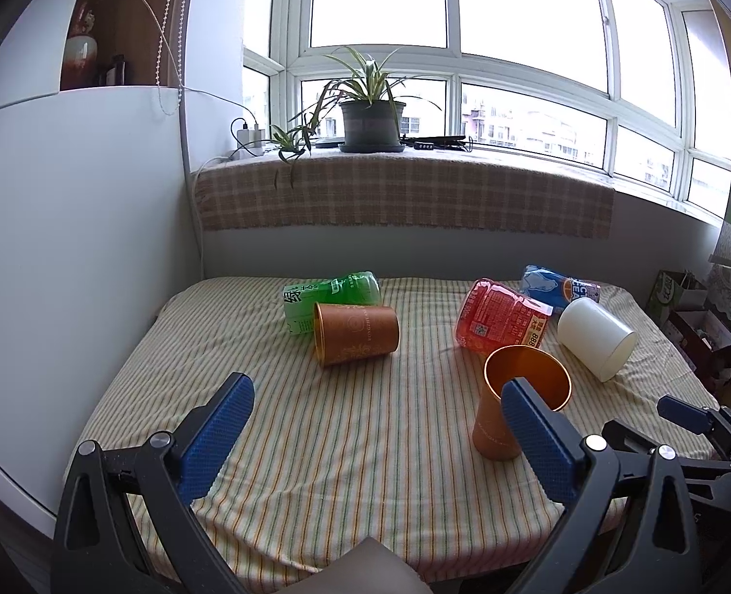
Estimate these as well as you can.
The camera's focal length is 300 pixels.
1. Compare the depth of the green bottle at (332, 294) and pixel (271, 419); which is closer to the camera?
pixel (271, 419)
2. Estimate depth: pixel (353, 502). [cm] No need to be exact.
Somewhere near 19 cm.
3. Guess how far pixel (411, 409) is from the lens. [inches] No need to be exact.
Depth: 11 in.
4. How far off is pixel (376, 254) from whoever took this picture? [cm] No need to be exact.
Roughly 58 cm from the viewpoint.
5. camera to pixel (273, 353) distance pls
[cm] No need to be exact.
Approximately 34 cm.
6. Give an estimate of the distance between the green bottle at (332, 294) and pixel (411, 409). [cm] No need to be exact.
They're about 16 cm apart.
